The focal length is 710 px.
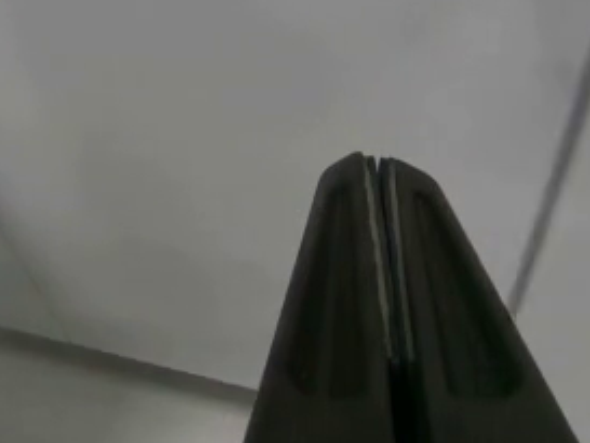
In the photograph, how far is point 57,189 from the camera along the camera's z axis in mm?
431

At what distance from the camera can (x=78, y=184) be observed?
1.380 ft

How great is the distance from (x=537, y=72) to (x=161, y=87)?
0.556ft

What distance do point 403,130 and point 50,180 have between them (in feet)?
0.768

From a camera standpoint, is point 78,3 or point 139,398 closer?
point 78,3

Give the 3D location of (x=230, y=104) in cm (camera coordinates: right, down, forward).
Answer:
(-2.9, -5.4, 32.0)

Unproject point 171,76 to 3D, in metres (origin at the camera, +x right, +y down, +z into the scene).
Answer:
(-0.055, -0.067, 0.319)

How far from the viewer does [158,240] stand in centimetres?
43.9

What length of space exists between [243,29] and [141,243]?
0.206m

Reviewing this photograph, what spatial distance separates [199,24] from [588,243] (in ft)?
0.649

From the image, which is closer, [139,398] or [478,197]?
[478,197]

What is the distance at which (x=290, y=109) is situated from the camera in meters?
0.309

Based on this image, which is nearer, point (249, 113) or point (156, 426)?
point (249, 113)

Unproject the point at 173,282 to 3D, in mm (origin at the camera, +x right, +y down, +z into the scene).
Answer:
(-80, 40, 477)

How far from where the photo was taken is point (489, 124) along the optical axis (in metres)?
0.278

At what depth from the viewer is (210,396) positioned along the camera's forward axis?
625 millimetres

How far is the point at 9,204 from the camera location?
46.7 centimetres

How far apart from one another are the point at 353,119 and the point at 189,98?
7.9 cm

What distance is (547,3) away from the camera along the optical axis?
9.01 inches

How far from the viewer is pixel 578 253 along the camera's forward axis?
32.2cm

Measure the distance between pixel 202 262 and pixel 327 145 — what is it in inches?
6.14
